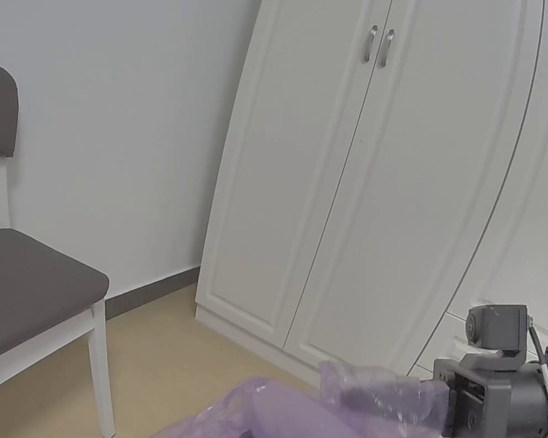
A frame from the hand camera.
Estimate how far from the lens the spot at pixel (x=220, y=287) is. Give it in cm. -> 100.3 cm.
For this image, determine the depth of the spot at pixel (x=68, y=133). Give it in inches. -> 25.5 in.
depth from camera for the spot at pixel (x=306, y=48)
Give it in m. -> 0.797 m.
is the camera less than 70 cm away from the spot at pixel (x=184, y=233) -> Nope.
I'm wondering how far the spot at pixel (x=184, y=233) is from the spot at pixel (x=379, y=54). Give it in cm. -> 98.0 cm.
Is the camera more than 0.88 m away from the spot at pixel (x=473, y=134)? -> Nope.
